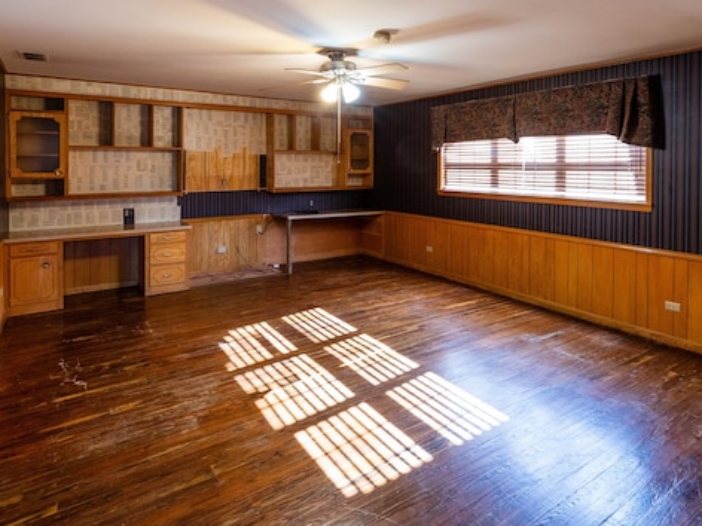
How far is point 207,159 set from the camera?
680 centimetres

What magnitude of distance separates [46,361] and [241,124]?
13.1 feet

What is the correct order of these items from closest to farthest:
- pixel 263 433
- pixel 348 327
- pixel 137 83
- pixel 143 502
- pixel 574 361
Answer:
pixel 143 502 → pixel 263 433 → pixel 574 361 → pixel 348 327 → pixel 137 83

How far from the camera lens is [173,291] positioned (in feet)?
20.1

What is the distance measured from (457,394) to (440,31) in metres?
2.49

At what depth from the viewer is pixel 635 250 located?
4413 mm

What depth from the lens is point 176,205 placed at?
6669 mm

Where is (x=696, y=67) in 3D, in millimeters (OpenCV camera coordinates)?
(2714, -1535, 3822)

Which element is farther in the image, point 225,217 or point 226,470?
point 225,217

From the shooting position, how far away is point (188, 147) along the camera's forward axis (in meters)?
6.65

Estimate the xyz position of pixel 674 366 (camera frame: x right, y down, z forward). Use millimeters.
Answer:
(2433, 778, 3744)

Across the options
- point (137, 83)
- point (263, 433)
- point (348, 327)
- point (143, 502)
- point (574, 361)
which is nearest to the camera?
point (143, 502)

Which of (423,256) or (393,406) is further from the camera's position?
(423,256)

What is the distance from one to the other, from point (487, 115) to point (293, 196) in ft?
10.1

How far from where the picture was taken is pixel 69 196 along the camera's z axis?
5.83 metres

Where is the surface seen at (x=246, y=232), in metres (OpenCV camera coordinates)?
(-1.42, -0.42, 7.21)

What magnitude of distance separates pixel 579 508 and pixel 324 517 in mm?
1104

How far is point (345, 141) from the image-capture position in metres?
7.72

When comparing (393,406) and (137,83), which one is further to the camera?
(137,83)

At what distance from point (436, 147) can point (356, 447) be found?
4734mm

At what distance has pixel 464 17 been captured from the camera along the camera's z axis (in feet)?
10.5

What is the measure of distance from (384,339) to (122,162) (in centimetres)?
395

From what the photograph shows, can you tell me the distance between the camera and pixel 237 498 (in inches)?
94.6
